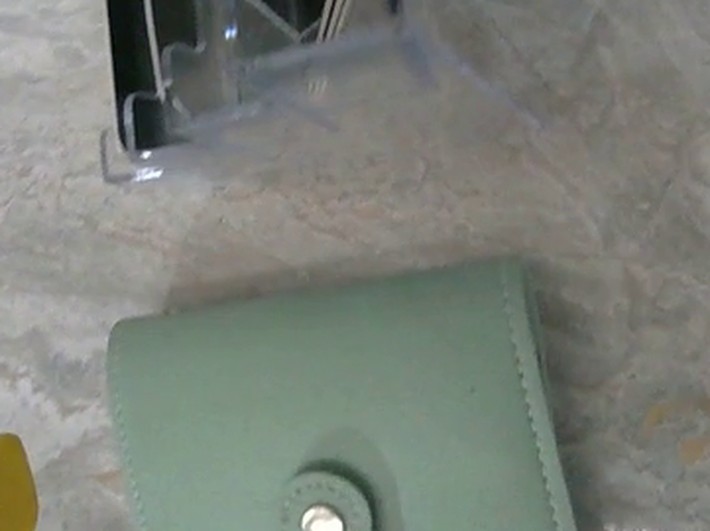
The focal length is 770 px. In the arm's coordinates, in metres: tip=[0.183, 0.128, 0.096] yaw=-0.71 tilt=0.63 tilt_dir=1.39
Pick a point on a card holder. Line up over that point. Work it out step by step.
Card holder: at (351, 459)
Where the gripper would land: (520, 379)
Offset right in the picture: about -0.037 m
Offset up in the picture: about -0.017 m
Picture right, in the arm's axes = (cos(yaw), sin(yaw)) = (cos(-0.71), sin(-0.71)) = (0.758, -0.652)
Picture up, in the arm's axes = (-sin(yaw), cos(yaw)) = (0.652, 0.758)
Move = offset right * picture right + offset up * picture up = -0.037 * (0.758, -0.652) + (-0.017) * (0.652, 0.758) = (-0.039, 0.011) m
New position = tip + move = (0.183, 0.128) + (-0.039, 0.011) = (0.144, 0.139) m
Distance to move = sqrt((-0.039)^2 + 0.011^2) = 0.041 m
Lined up to begin with (within 0.02 m)? 0.041 >= 0.02, so no
